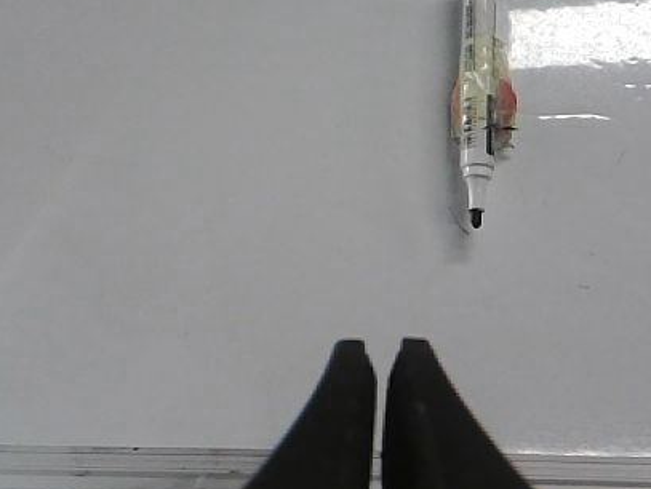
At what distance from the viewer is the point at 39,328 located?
13.80 inches

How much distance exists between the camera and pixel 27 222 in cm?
36.7

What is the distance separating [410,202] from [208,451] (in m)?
0.132

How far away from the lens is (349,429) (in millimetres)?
89

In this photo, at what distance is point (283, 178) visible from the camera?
35.9 centimetres

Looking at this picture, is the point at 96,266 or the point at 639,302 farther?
the point at 96,266

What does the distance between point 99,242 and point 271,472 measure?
294 mm

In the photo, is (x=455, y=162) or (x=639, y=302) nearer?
(x=639, y=302)

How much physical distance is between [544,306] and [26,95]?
0.860 feet

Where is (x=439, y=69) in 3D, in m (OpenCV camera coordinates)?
(0.054, -0.083, 0.368)

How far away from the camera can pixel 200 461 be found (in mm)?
324

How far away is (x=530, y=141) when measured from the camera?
0.351 metres

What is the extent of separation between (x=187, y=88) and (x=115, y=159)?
0.047 meters

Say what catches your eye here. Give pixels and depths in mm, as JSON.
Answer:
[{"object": "marker", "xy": [479, 85], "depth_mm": 334}]

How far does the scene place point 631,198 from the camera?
0.337m

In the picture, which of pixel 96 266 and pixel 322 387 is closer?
pixel 322 387

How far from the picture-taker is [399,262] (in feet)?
1.116

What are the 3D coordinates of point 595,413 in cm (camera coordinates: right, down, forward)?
(10.7, 6.6, 31.3)
